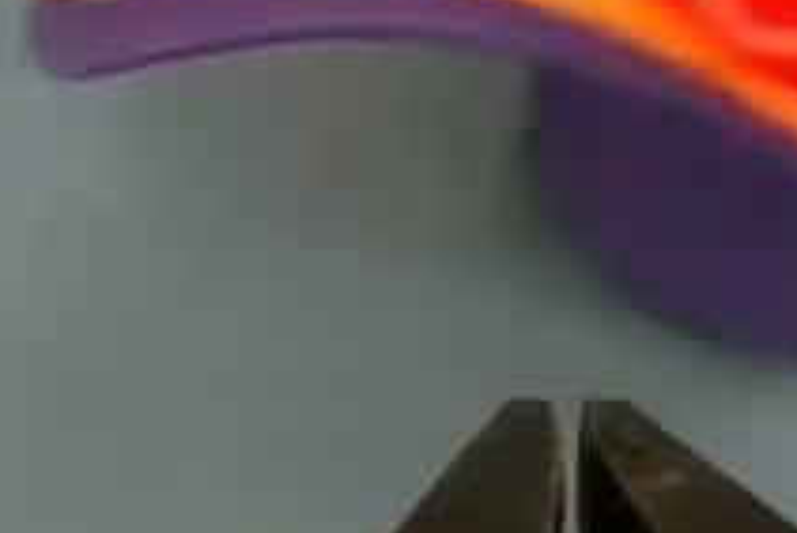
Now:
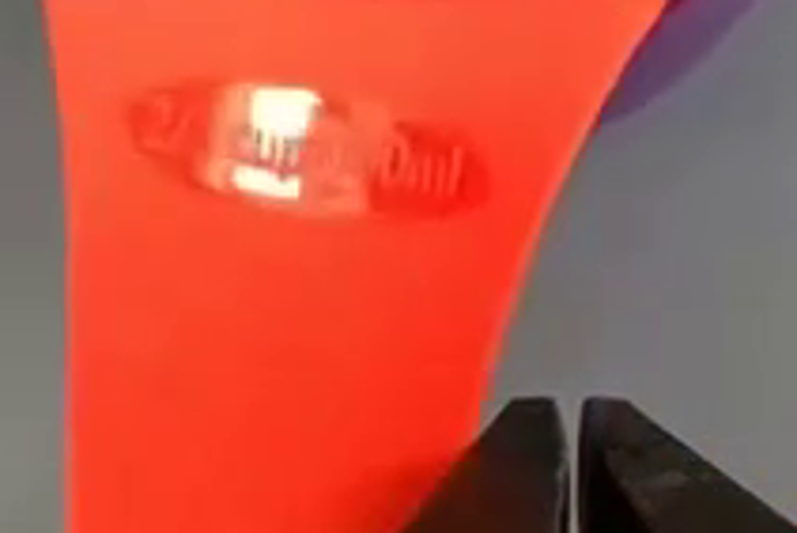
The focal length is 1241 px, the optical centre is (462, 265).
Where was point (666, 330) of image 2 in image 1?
out of view
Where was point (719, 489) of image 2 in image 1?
on the gripper
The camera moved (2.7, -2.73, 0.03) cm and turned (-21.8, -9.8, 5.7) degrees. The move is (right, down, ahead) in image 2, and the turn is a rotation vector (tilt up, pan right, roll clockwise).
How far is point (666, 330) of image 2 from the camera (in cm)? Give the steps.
Match in image 1: out of view, so can't triangulate
Estimated depth ≈ 15.5 cm
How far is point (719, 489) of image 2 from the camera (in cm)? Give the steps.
Match in image 1: it moves with the camera, so can't triangulate
Estimated depth ≈ 8.7 cm
